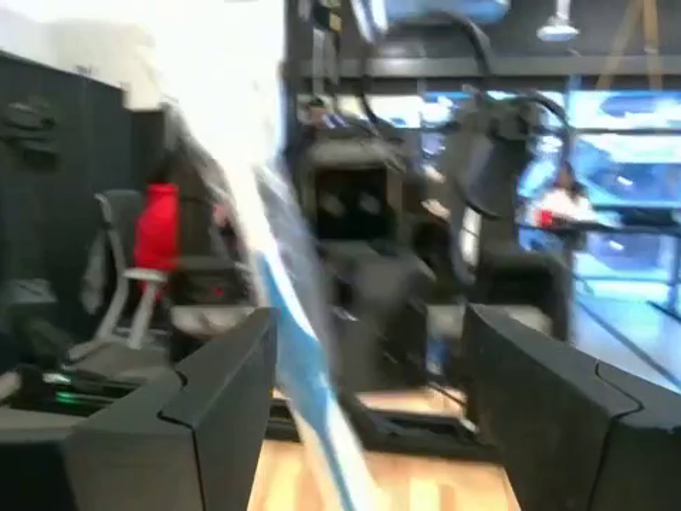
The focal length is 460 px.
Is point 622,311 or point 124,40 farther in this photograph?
point 622,311

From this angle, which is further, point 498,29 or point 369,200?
point 498,29

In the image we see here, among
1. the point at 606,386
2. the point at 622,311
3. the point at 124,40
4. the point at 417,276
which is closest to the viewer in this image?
the point at 606,386

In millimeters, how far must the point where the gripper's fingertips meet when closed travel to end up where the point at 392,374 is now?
74

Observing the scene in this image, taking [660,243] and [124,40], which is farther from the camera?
[660,243]

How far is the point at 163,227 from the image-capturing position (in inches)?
78.72

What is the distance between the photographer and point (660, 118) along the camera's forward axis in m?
3.907

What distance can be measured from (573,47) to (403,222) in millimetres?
4525

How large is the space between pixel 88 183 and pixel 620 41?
14.028ft

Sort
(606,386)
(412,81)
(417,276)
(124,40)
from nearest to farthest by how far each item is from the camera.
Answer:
(606,386) → (417,276) → (124,40) → (412,81)

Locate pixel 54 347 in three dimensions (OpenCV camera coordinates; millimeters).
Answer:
(-389, 125, 621)

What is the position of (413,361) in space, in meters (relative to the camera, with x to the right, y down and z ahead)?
(0.029, 0.042, 0.185)

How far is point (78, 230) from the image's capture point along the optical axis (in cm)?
289.1

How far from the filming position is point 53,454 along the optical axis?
0.114 feet

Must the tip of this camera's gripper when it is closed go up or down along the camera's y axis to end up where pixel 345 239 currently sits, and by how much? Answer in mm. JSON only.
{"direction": "up", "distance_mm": 25}

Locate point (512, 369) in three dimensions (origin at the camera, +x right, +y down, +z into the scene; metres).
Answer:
(0.031, 0.021, 0.084)

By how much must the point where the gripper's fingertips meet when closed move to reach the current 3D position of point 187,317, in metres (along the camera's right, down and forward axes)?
(-0.081, 0.011, 0.106)

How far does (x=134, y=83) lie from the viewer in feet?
11.289

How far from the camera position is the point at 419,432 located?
562mm

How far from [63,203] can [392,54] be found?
3005mm

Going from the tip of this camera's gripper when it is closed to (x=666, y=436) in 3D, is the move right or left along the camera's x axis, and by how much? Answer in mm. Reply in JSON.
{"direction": "right", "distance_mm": 27}

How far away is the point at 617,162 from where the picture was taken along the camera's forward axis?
401.8 centimetres

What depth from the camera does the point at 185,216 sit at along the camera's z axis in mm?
543

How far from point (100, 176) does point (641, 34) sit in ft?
14.328

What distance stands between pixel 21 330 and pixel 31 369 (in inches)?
2.49

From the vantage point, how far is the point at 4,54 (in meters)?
2.350

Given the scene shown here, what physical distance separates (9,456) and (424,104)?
14.585 feet
